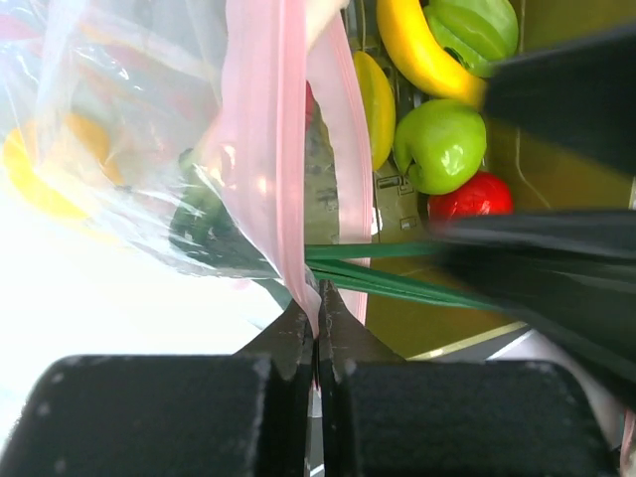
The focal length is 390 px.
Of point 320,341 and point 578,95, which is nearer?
point 320,341

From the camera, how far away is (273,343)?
0.090 m

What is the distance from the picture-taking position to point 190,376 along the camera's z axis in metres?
0.038

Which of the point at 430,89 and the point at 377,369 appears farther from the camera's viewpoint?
the point at 430,89

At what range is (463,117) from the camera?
0.321m

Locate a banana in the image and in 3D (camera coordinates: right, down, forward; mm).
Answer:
(412, 45), at (77, -144, 312)

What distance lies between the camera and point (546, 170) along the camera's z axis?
0.344m

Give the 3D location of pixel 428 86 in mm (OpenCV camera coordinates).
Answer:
(95, -119, 333)

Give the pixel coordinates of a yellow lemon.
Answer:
(34, 185)

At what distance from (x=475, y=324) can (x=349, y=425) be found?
286 millimetres

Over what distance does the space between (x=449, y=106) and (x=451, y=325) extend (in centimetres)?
17.4

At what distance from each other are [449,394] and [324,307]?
8.3 centimetres

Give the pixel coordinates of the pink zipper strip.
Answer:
[288, 149]

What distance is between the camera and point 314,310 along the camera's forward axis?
116 mm

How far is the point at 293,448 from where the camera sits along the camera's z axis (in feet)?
0.220

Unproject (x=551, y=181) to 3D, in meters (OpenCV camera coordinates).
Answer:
(0.204, -0.041, 0.341)

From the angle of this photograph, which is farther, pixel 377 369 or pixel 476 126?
pixel 476 126

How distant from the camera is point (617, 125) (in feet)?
0.388

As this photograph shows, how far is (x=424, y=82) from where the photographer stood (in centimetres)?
33.1

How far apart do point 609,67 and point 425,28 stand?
231 mm
